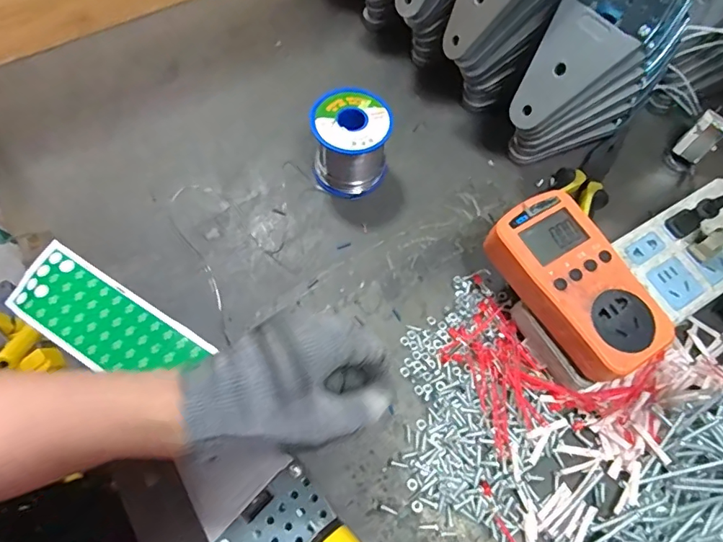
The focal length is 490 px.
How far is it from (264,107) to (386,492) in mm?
361

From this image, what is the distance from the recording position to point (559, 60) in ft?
1.222

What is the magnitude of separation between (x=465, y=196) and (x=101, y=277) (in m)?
0.315

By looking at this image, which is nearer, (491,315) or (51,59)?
(491,315)

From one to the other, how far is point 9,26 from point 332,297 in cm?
40.8

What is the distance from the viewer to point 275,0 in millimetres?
533

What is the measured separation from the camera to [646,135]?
18.58 inches

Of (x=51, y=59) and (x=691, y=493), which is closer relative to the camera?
(x=691, y=493)

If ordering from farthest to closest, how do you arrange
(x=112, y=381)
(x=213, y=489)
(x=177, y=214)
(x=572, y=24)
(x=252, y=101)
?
(x=252, y=101) → (x=177, y=214) → (x=572, y=24) → (x=213, y=489) → (x=112, y=381)

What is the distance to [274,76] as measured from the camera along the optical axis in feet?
1.619

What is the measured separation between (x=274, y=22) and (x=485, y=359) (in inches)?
16.17

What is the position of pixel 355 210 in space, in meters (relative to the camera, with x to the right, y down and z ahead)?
(-0.006, -0.054, 0.429)

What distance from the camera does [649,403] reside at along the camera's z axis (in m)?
0.345

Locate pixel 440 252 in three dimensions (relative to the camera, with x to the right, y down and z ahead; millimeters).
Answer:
(67, -16, 414)

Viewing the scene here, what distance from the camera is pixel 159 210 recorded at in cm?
42.2

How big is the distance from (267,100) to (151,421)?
1.084ft

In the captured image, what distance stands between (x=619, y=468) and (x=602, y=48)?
300mm

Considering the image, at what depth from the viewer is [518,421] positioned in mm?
352

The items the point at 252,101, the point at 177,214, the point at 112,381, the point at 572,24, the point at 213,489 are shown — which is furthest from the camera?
the point at 252,101

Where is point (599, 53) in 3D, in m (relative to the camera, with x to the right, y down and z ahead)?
(0.175, -0.160, 0.358)

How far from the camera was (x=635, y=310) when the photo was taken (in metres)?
0.320

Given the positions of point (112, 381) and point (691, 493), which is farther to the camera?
point (691, 493)

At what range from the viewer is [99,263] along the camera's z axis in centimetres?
40.2
